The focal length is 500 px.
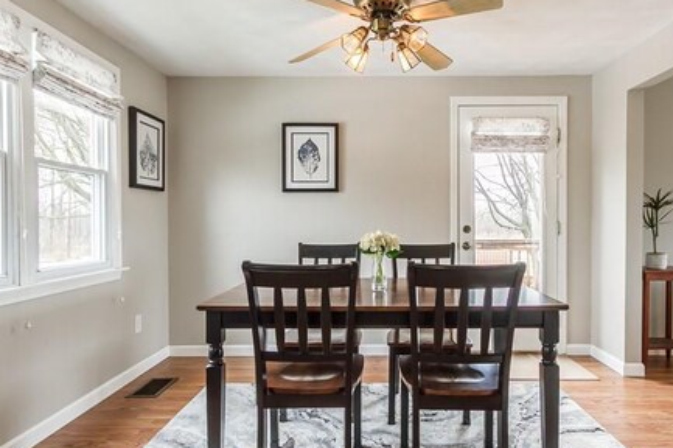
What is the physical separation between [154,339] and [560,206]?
3469 millimetres

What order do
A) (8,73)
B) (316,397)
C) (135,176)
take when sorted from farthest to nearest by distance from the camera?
(135,176)
(8,73)
(316,397)

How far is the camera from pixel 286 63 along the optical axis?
383cm

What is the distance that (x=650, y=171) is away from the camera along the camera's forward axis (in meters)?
4.00

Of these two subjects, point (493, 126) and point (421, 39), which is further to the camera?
point (493, 126)

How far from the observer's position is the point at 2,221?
96.9 inches

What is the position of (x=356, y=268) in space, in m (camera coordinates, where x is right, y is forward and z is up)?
(0.08, 1.88, -0.17)

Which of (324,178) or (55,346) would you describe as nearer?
(55,346)

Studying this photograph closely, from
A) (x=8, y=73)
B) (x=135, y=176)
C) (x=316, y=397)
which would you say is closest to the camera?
(x=316, y=397)

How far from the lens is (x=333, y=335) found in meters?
2.89

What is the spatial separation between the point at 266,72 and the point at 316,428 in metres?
2.75

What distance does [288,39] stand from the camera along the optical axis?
10.9ft

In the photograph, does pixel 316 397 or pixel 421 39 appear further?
pixel 421 39

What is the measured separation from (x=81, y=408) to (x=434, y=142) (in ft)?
10.2

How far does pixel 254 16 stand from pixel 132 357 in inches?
97.9

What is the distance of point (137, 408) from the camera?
10.2 ft

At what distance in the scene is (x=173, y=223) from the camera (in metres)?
4.29

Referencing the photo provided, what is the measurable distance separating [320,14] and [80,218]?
1.90m

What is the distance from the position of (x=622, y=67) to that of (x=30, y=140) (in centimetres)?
381

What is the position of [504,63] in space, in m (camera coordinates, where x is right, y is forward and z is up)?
(1.29, 3.73, 1.23)

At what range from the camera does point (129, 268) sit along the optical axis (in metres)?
3.64

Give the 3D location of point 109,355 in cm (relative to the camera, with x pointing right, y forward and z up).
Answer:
(-147, 338, -86)

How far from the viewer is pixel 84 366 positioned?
3098mm
